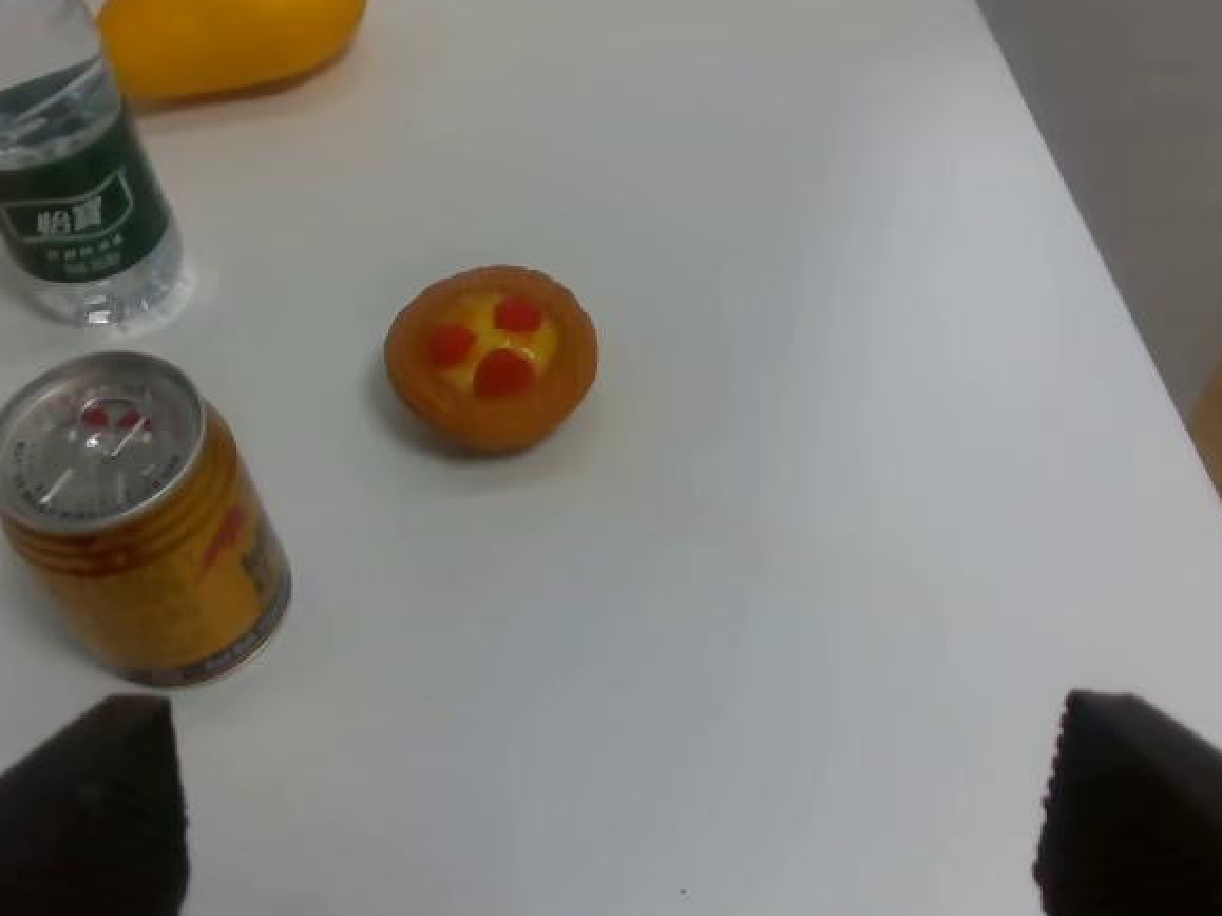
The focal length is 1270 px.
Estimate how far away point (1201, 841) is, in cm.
10.1
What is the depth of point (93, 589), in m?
0.347
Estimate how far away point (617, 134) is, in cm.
54.7
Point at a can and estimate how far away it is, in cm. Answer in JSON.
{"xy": [119, 486], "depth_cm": 34.0}
